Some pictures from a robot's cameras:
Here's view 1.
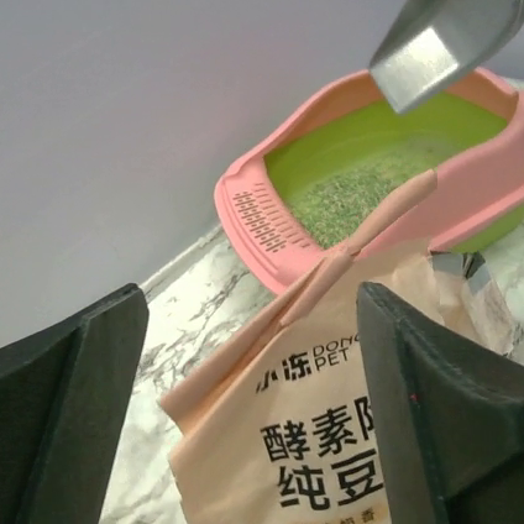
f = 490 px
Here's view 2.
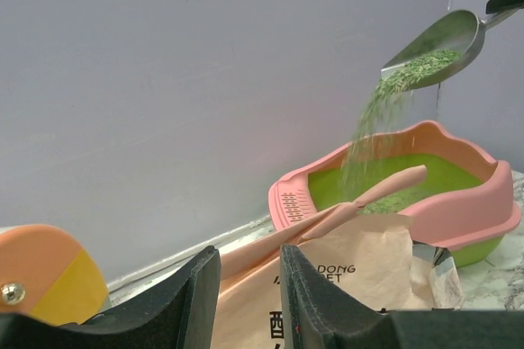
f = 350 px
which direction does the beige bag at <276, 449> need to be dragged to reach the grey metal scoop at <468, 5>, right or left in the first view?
right

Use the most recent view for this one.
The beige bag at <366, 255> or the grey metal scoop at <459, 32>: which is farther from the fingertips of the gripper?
grey metal scoop

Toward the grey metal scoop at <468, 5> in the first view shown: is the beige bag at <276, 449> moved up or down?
up

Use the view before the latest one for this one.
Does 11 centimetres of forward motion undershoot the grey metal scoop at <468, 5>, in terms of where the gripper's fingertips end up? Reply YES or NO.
YES

